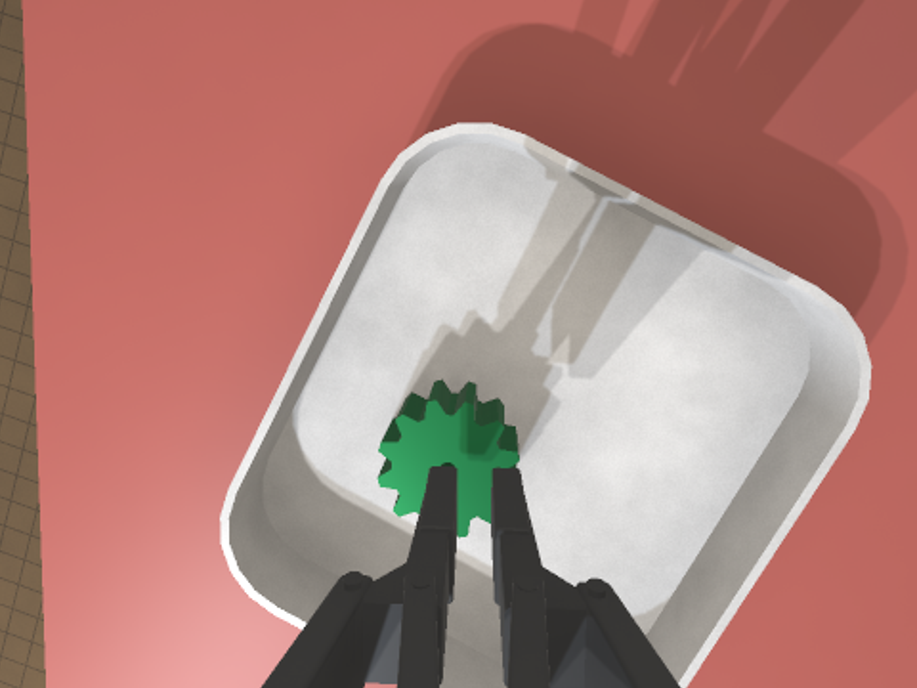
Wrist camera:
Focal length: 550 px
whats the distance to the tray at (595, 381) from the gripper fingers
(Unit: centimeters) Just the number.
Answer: 6.5
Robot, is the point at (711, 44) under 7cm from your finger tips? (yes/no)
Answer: no
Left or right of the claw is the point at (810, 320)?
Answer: right
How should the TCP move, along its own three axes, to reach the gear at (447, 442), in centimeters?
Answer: left 0.9, then up 1.2, then forward 1.6
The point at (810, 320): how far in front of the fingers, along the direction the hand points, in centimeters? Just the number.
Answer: 2.8
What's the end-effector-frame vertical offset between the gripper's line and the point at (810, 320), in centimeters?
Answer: up 5.4
